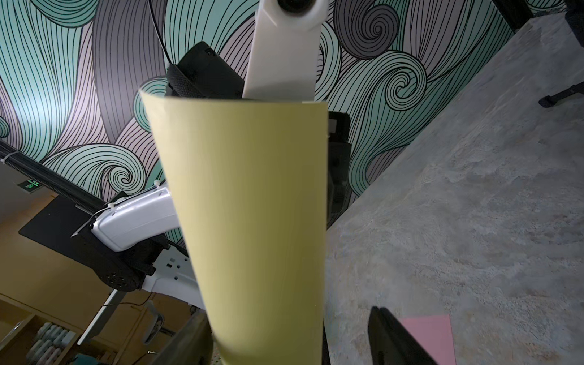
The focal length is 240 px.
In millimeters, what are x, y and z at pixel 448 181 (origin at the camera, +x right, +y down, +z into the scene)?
(293, -1, 466)

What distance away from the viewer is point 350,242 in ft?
1.97

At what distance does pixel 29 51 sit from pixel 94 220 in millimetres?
542

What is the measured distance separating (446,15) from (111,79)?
82.3 cm

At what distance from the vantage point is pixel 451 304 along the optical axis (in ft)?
1.13

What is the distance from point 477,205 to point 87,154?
91.8cm

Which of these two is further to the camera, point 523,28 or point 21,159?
point 21,159

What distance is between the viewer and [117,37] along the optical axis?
1.843 feet

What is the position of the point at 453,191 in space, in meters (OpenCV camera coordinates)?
(0.289, 0.015, 0.444)

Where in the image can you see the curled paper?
[251,213]

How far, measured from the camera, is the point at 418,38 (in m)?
0.59

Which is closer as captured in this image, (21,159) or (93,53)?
(93,53)

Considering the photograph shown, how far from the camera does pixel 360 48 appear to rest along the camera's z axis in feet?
1.95

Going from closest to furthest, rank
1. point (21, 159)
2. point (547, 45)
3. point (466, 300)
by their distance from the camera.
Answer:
point (466, 300)
point (547, 45)
point (21, 159)

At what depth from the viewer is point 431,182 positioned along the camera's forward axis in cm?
50.0

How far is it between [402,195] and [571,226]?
271 millimetres

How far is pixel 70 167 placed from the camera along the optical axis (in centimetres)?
68.1

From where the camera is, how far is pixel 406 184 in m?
0.55
